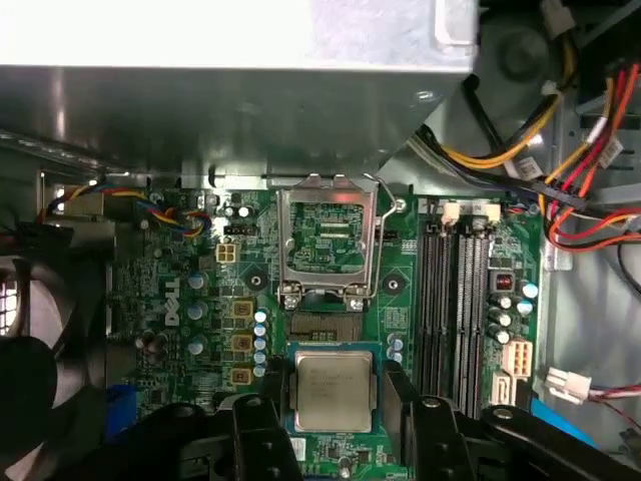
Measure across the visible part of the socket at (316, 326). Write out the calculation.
Physical size ≈ 3.9 cm
Endpoints: (289, 326), (362, 326)
Apparent size = 362 − 289 = 73 px
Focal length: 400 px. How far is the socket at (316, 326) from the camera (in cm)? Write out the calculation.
Distance from the camera = focal length × physical size / apparent size = 400 × 3.9 / 73 = 21.4 cm
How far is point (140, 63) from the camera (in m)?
0.075
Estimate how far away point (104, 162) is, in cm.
19.4
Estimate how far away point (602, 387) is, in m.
0.230
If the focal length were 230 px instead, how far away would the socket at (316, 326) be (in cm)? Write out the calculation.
Distance from the camera = focal length × physical size / apparent size = 230 × 3.9 / 73 = 12.3 cm
